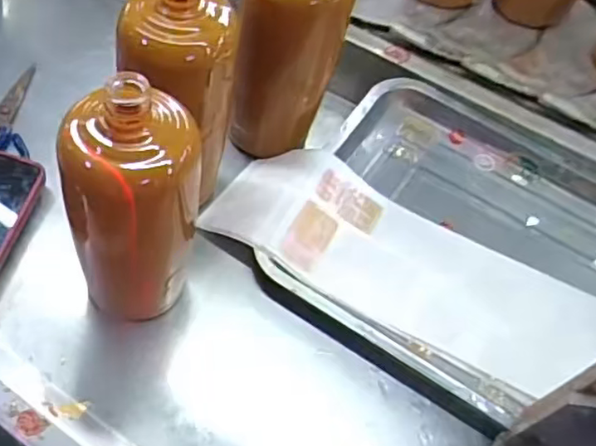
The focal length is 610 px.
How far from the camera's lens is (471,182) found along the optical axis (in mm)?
594

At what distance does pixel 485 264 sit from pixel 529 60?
0.774 feet

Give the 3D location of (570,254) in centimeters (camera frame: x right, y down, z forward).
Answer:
(22.5, 3.1, 57.6)

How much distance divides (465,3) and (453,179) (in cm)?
22.6

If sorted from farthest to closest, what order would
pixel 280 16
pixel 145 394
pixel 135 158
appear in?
pixel 280 16
pixel 145 394
pixel 135 158

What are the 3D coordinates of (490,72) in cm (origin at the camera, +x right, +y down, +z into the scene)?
(17.2, -13.6, 64.0)

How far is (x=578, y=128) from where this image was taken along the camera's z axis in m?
0.632

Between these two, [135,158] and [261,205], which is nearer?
[135,158]

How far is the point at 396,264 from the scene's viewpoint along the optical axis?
522mm

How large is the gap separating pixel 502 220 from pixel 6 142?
1.471ft

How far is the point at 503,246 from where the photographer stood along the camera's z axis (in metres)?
0.582

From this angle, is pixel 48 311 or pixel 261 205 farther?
pixel 261 205

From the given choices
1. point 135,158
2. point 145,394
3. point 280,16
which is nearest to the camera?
point 135,158

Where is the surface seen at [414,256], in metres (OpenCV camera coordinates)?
(0.090, 0.031, 0.526)

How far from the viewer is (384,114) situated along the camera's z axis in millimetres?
598

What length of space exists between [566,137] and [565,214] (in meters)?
0.079

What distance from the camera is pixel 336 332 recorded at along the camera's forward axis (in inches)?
18.63

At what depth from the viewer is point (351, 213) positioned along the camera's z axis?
53.1cm

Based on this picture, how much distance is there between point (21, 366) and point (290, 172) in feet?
0.894

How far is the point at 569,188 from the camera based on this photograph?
0.602 meters

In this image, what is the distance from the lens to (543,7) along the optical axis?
691mm

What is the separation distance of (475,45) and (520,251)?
214 millimetres
